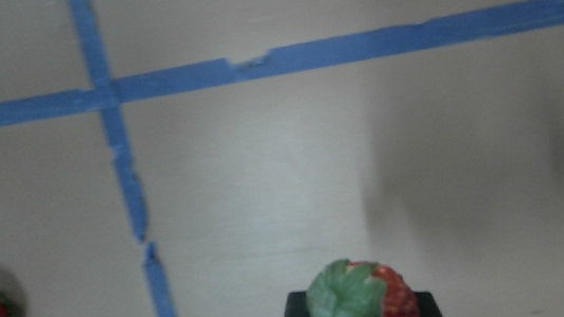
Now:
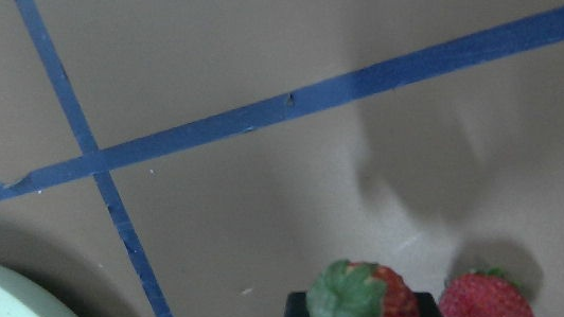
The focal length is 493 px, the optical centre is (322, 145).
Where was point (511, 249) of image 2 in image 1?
[3, 275]
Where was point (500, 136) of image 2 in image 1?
out of view
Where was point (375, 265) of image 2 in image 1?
moved
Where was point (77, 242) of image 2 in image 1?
out of view
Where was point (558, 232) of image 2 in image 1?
[29, 264]
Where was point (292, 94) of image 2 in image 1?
out of view
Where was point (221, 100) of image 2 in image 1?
out of view
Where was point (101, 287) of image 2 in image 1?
out of view
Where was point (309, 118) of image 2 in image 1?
out of view
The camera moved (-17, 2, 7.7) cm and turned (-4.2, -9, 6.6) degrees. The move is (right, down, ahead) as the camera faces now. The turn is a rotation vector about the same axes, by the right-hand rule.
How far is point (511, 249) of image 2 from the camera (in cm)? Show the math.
Same point in image 1: (3, 275)
Lens distortion: small
Corrected for the turn = (3, 275) rotated by (4.2, 9, -6.6) degrees = (121, 256)
Disparity in x = 121 − 511 = -390 px
Pixels from centre = 121 − 322 = -201 px
Depth = (focal length × move right − pixels from centre × move ahead) / disparity = (493 × (-17) − (-201) × 7.7) / (-390) = (-8381 − (-1547.7)) / (-390) = -6833.3 / (-390) = 17.5 cm
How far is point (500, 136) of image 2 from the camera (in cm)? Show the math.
Same point in image 1: out of view, so can't triangulate
Estimated depth ≈ 16.2 cm
